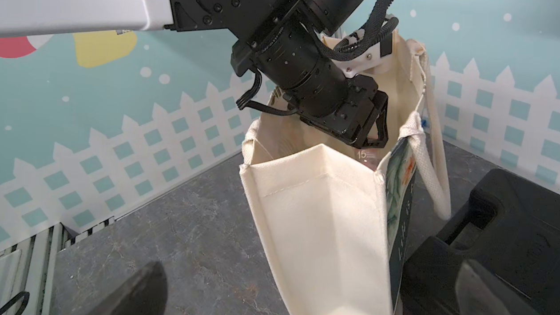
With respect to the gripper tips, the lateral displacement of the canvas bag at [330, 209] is 13 mm right.
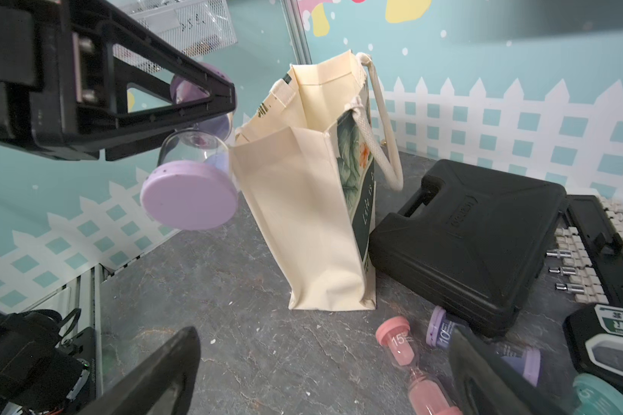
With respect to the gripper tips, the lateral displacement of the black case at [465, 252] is 175 mm right.
